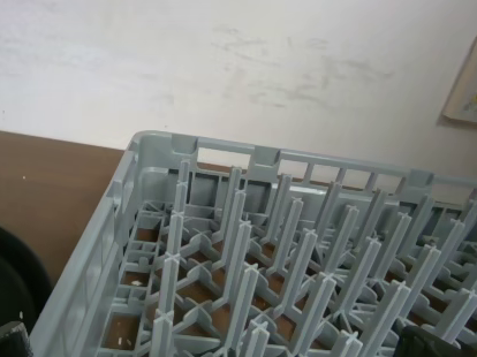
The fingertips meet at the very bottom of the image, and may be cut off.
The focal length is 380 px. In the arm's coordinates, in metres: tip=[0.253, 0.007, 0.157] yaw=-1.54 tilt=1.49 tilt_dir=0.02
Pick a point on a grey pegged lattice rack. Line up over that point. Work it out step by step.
Grey pegged lattice rack: pixel (303, 276)
Going straight down, the gripper lands: below the image
Gap right in the image ≈ 0.103 m
Gap up in the image ≈ 0.194 m
Image right, in the arm's axes = (cos(yaw), sin(yaw)) = (cos(-1.54), sin(-1.54)) = (0.031, -1.000)
Image up, in the arm's axes = (-sin(yaw), cos(yaw)) = (1.000, 0.031)
Move = gap right × image right + gap up × image up = 0.103 × (0.031, -1.000) + 0.194 × (1.000, 0.031) = (0.197, -0.097) m
Target = tip + move = (0.253, 0.007) + (0.197, -0.097) = (0.450, -0.090) m
Length of the move = √(0.197² + (-0.097)²) = 0.220 m
Lined up to begin with (within 0.02 m)? 0.220 ≥ 0.02, so no
